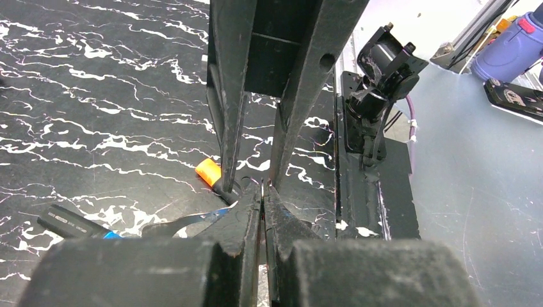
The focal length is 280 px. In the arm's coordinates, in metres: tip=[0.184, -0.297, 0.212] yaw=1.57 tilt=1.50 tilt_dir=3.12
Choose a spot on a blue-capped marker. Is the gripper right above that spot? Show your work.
Blue-capped marker: pixel (59, 220)
Spot straight below the gripper: (225, 272)
Gap right in the image ≈ -0.178 m
Gap up in the image ≈ 0.040 m
Image right, in the arm's axes = (cos(yaw), sin(yaw)) = (cos(1.57), sin(1.57)) = (0.001, 1.000)
Image up, in the arm's axes = (-sin(yaw), cos(yaw)) = (-1.000, 0.001)
Move = gap right × image right + gap up × image up = -0.178 × (0.001, 1.000) + 0.040 × (-1.000, 0.001) = (-0.040, -0.178) m
Goal = tip + move = (0.184, -0.297) + (-0.040, -0.178) = (0.144, -0.475) m
Length of the move = √((-0.040)² + (-0.178)²) = 0.182 m
Lined up (within 0.02 m)? 0.182 ≥ 0.02, so no
